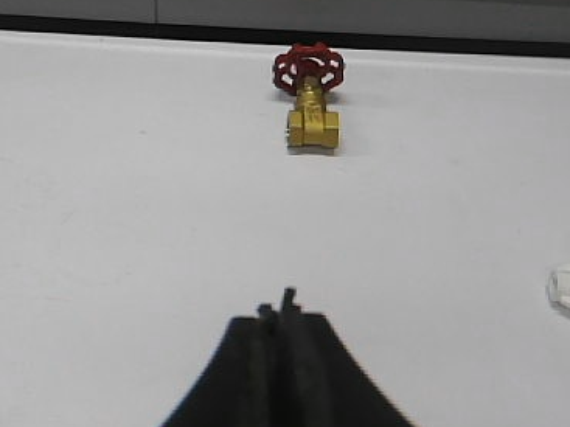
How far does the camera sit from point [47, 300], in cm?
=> The distance from the camera to point [47, 300] is 40.9 centimeters.
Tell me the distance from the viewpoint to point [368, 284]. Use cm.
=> The depth of point [368, 284] is 43.8 centimeters.
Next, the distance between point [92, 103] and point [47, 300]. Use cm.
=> Straight-line distance, point [92, 103] to point [47, 300]: 17.6 centimeters.
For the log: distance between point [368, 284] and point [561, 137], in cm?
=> The actual distance between point [368, 284] and point [561, 137] is close to 21.2 centimeters.
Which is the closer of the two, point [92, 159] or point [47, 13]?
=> Of point [92, 159] and point [47, 13], nearest the camera position is point [92, 159].
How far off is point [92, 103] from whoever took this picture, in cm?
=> Measured from the camera, point [92, 103] is 53.3 centimeters away.
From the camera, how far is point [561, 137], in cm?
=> Along the camera's viewing axis, point [561, 137] is 55.3 centimeters out.
